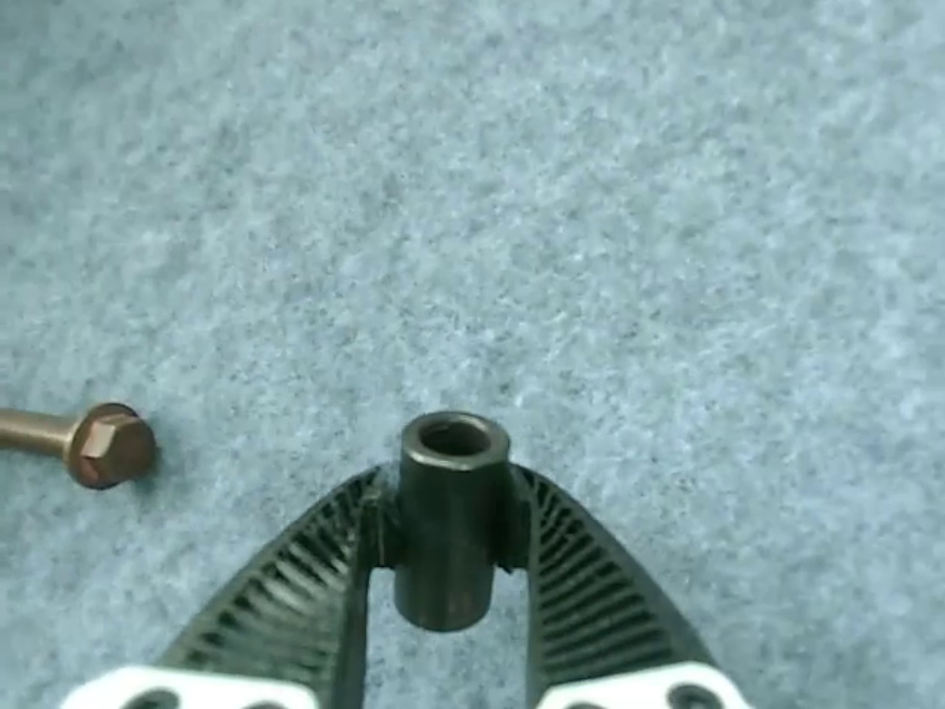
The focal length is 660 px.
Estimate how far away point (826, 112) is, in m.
0.142
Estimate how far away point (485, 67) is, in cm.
16.3
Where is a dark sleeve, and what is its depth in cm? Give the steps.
Location: (449, 517)
Edge pixels: (449, 631), (471, 413)
Apparent span = sqrt((471 - 449)^2 + (631 - 413)^2) = 219 px
Real span: about 3.9 cm
Distance = focal length * real span / apparent span = 660 * 3.9 / 219 = 11.8 cm
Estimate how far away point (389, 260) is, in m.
0.159
